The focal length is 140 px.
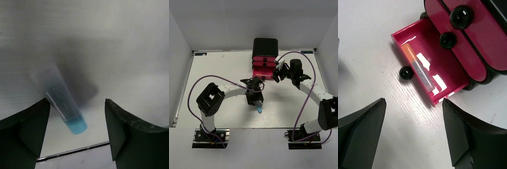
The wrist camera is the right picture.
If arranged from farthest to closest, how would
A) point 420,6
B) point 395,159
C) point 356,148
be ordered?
point 420,6
point 395,159
point 356,148

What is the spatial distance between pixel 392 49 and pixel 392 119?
0.515 feet

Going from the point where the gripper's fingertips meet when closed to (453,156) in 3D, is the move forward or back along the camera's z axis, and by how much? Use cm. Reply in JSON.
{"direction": "back", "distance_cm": 4.2}

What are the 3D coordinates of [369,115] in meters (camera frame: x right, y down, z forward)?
(-0.040, 0.023, 0.102)

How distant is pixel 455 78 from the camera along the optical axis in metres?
0.314

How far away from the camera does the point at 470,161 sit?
73 millimetres

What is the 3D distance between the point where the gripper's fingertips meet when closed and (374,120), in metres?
0.049

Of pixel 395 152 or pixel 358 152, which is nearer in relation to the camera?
pixel 358 152

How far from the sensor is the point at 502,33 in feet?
0.523

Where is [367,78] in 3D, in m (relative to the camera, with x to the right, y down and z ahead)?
(-0.119, -0.013, 0.297)

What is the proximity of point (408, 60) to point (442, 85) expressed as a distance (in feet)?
0.306

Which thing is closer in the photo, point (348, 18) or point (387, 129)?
point (387, 129)

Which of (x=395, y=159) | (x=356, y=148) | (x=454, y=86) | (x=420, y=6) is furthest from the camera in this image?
(x=420, y=6)

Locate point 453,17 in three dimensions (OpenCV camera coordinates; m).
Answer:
(0.041, -0.088, 0.183)

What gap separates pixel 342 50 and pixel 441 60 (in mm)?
223

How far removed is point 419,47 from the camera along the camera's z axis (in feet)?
1.058

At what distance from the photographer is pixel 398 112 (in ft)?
0.953

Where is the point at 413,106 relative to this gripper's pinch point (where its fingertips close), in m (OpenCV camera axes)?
(-0.011, 0.028, 0.149)

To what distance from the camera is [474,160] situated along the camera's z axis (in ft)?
0.228

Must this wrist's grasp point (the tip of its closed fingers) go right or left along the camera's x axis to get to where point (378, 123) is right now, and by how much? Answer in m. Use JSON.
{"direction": "left", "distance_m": 0.031}

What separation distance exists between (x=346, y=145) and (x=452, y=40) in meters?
0.216

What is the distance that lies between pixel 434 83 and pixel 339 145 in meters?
0.256

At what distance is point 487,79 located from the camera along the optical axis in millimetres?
225

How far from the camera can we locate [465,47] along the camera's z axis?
225 mm

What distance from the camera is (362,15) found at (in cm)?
32.9

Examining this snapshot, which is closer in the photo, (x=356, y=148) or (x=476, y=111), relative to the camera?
(x=356, y=148)

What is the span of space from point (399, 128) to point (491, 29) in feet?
0.774
